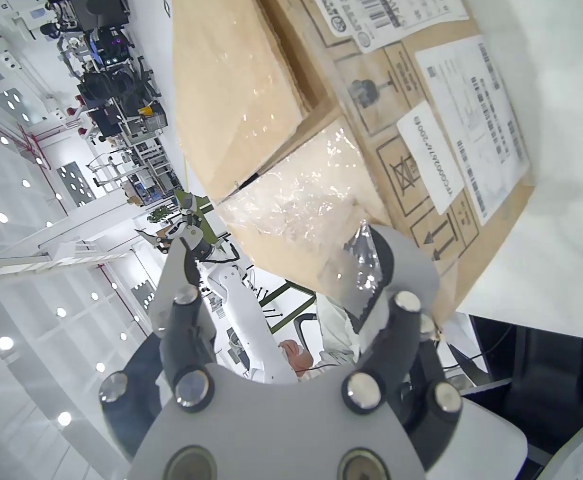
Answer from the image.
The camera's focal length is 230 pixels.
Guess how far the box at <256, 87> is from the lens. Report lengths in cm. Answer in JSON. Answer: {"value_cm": 10.7}
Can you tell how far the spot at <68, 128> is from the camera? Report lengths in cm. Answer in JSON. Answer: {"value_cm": 490.9}
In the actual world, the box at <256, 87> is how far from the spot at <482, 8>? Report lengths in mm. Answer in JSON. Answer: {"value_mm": 170}
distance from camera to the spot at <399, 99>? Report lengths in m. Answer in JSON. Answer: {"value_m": 0.096}
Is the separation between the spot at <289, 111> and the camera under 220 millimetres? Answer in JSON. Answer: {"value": true}
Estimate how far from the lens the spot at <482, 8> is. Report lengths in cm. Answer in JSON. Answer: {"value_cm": 12.8}
